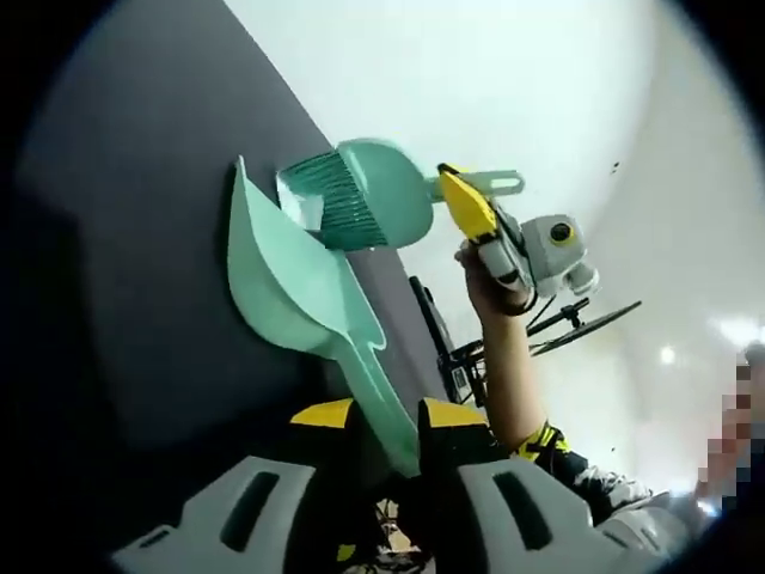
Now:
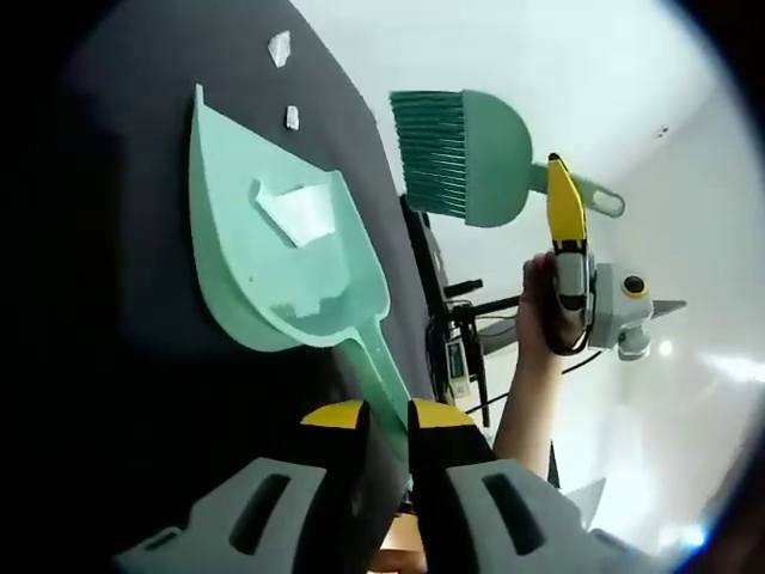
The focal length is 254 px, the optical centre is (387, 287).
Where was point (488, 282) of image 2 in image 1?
hidden
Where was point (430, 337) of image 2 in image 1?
[441, 366]
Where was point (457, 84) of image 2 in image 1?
hidden
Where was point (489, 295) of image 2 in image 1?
hidden
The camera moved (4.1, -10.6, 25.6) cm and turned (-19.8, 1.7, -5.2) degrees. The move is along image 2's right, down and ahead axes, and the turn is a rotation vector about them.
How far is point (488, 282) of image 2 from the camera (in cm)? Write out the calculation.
Match in image 1: hidden, so can't triangulate
Depth ~ 204.5 cm
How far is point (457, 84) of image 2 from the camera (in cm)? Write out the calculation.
Match in image 1: hidden, so can't triangulate
Depth ~ 48.3 cm
